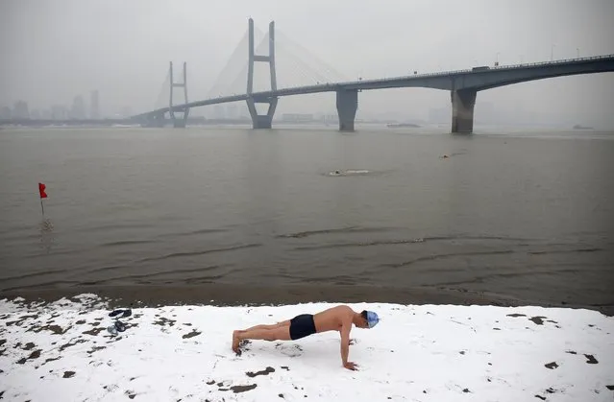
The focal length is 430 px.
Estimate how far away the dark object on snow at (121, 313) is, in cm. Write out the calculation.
Edge pixels: (108, 314), (132, 313)
Physical span: about 30.1 cm
Span in pixels = sqrt((132 - 108)^2 + (314 - 313)^2) = 24 px
Distance = focal length * physical span / span in pixels = 430 * 30.1 / 24 = 539.3 cm
